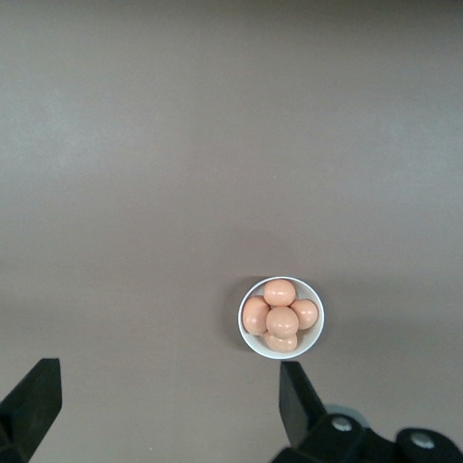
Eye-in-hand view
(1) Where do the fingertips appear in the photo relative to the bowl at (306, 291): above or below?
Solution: below
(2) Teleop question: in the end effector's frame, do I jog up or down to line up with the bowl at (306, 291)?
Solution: down
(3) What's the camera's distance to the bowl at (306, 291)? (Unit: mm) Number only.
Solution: 522
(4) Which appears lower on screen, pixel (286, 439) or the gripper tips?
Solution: pixel (286, 439)
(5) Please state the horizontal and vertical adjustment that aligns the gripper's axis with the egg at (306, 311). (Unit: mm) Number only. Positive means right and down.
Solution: (162, 86)
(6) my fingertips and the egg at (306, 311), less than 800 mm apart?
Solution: yes
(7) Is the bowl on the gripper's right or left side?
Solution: right
